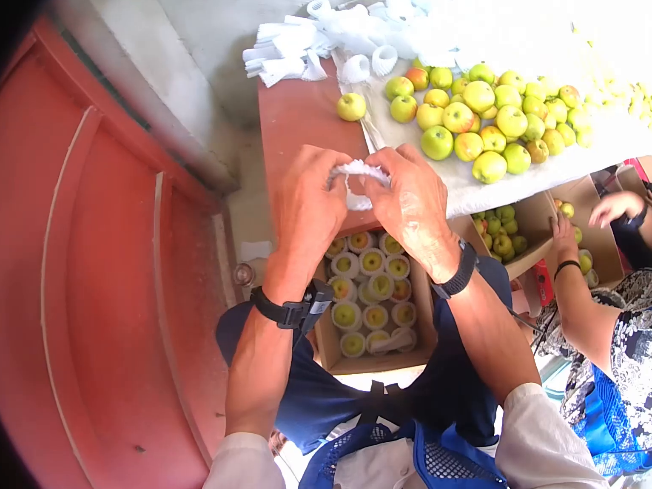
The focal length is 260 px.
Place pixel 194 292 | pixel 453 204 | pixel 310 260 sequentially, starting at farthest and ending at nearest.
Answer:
pixel 194 292, pixel 453 204, pixel 310 260

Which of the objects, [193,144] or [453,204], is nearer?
[453,204]

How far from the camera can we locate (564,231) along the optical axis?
48.8cm

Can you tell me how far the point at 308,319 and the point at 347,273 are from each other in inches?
16.41

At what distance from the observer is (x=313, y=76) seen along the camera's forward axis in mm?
600

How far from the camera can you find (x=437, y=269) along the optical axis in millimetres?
259

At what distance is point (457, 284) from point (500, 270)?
0.128m

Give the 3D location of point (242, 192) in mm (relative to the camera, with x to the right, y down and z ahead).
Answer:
(-360, -221, 1069)

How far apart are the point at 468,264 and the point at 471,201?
22.3cm

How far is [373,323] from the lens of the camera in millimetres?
740

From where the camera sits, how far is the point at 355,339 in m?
0.728

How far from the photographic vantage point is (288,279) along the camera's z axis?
0.280m

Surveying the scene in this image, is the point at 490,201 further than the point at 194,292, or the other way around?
the point at 194,292

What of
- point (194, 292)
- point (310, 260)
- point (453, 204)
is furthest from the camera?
point (194, 292)

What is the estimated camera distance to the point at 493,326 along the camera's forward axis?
248 millimetres

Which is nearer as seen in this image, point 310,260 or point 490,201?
point 310,260

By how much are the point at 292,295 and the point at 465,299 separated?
0.192 metres

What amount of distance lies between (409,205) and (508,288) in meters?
0.229

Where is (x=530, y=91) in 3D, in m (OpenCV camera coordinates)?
(0.469, -0.376, 0.396)

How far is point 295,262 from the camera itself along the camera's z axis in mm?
279

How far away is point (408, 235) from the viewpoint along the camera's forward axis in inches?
10.39

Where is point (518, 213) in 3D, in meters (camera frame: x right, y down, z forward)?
(0.623, -0.108, 0.678)

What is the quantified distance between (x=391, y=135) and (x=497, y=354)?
0.449 metres
